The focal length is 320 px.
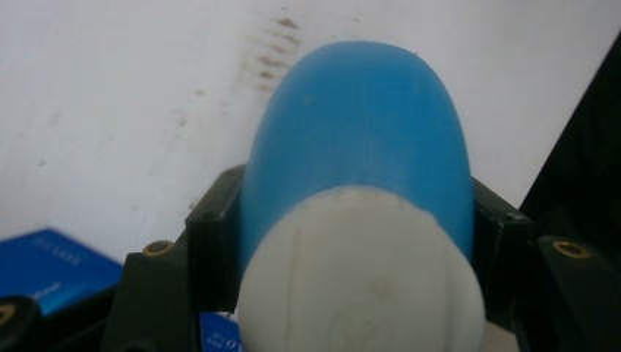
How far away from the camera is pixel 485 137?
258 millimetres

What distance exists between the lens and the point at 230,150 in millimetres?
281

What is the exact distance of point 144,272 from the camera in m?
0.063

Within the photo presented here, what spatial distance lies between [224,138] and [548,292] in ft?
0.841

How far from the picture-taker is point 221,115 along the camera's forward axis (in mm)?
278

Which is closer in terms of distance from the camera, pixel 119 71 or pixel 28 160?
pixel 119 71

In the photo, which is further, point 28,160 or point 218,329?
point 28,160

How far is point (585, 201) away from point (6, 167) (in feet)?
2.069

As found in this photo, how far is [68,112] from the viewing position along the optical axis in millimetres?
293

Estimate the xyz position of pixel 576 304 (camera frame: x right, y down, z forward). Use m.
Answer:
(0.047, 0.023, 0.056)

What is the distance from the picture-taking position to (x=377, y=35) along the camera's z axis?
25.7 cm

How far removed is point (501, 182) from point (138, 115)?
0.320 metres

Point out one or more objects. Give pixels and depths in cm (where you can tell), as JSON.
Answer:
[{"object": "matt white cap", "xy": [359, 279], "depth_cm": 5.3}, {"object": "smooth blue plastic bottle", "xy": [359, 138]}]

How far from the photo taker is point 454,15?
0.249 meters

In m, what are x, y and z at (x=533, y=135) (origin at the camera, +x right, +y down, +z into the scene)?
(0.180, -0.033, 0.254)

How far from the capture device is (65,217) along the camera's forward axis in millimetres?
308

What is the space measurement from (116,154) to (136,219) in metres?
0.063

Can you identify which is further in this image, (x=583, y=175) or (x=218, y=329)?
(x=583, y=175)
